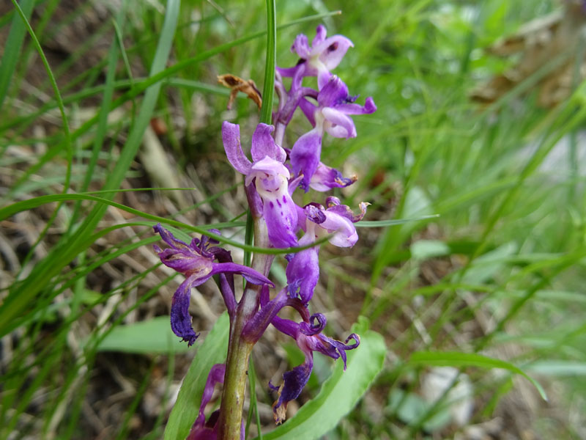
What is the depth value of the flower petal @ column 183, row 312? Give it in centimetres. A rough figure will do.
around 9 centimetres
What distance separates the spot at pixel column 197, row 273 from the individual orchid floret @ column 266, row 180? Give it in centimetres. A rough figure will do.
around 2 centimetres
What is the depth value of the individual orchid floret @ column 266, row 180? Give it in centimetres. A rough figure will do.
around 9 centimetres
Camera distance of the wilted flower @ column 198, row 275? Give it in centimetres. A rough figure will do.
around 9 centimetres
